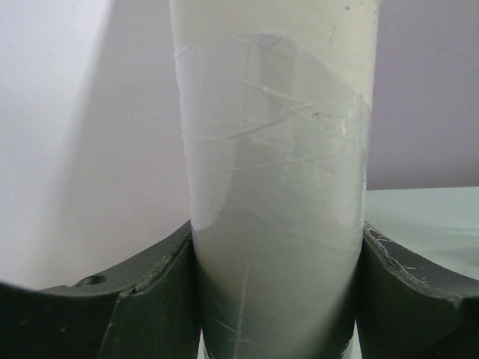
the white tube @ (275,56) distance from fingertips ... 9 centimetres
